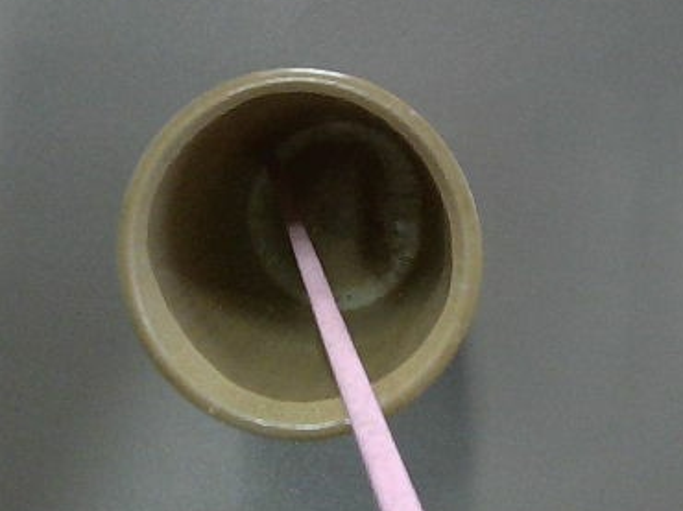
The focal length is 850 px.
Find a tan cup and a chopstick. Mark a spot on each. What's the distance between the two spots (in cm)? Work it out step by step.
Tan cup: pixel (148, 344), depth ≈ 19.3 cm
Chopstick: pixel (342, 355), depth ≈ 20.0 cm
Offset in the image plane ≈ 4.4 cm
Depth offset = 20.0 - 19.3 = 0.7 cm
Distance = √(offset in the image plane² + depth offset²) = √(4.4² + 0.7²) = 4.5 cm
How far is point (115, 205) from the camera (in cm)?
32.3
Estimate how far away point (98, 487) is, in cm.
32.2
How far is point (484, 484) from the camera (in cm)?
31.8
